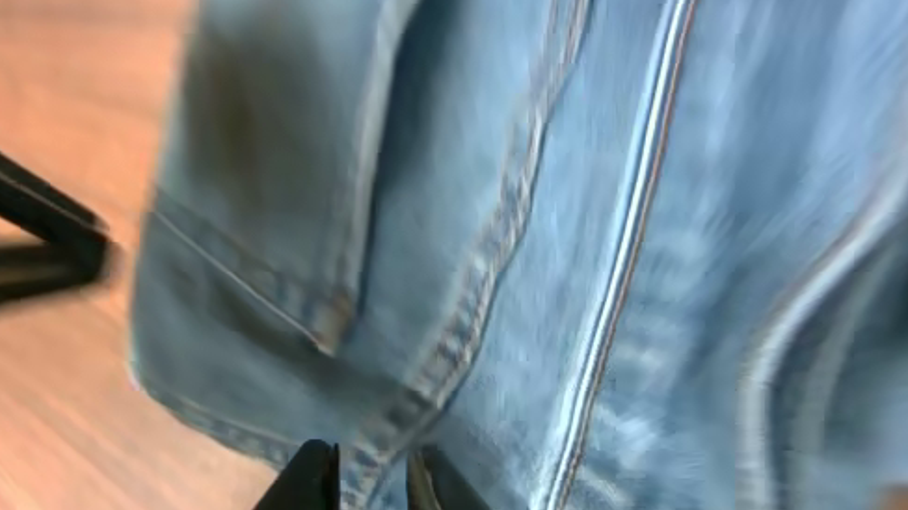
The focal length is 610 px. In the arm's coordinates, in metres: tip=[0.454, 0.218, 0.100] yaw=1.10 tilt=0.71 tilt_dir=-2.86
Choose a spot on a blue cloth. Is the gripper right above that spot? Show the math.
Blue cloth: at (557, 239)
Going straight down, the gripper lands at: (548, 382)
Error right in the picture ≈ 0.003 m
Error up in the picture ≈ 0.044 m
Picture right, in the arm's axes = (cos(yaw), sin(yaw)) = (cos(1.10), sin(1.10)) = (0.454, 0.891)
Picture up, in the arm's axes = (-sin(yaw), cos(yaw)) = (-0.891, 0.454)
Move = error right × picture right + error up × picture up = 0.003 × (0.454, 0.891) + 0.044 × (-0.891, 0.454) = (-0.038, 0.023) m
Target = tip + move = (0.454, 0.218) + (-0.038, 0.023) = (0.416, 0.241) m
Distance to move = √((-0.038)² + 0.023²) = 0.044 m
Lined up (within 0.02 m)? 0.044 ≥ 0.02, so no
